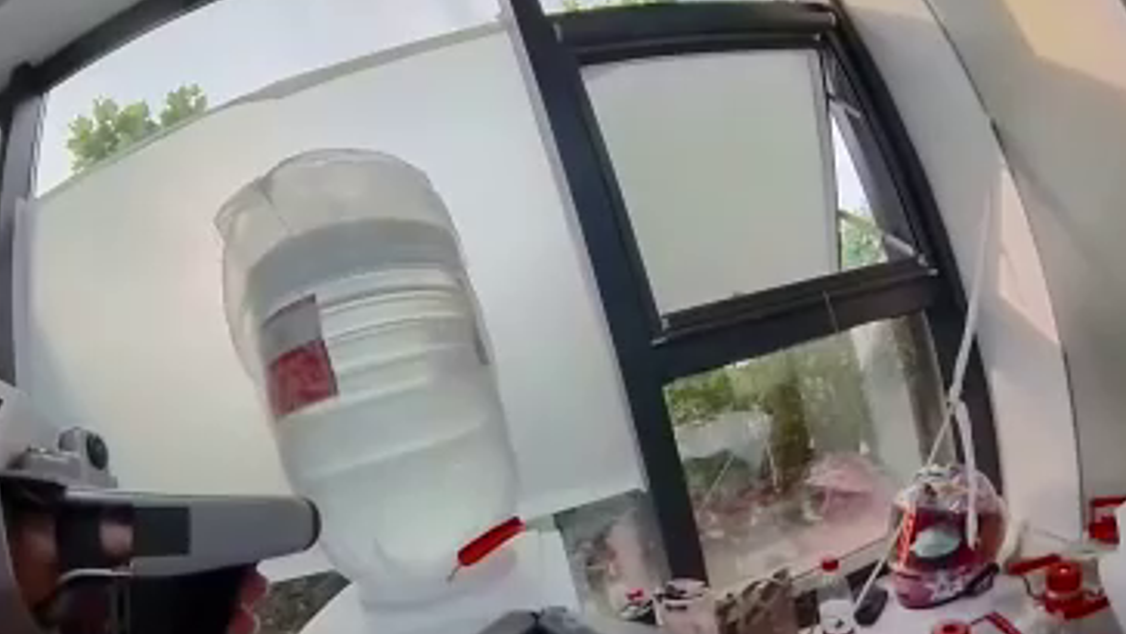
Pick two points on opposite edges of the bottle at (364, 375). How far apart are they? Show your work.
Physical size ≈ 23.0 cm
Endpoints: (264, 406), (483, 340)
Size in the image = √((483 - 264)² + (406 - 340)²) = 229 px
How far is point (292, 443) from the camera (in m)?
0.42
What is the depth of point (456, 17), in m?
1.05
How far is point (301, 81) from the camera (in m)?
1.01
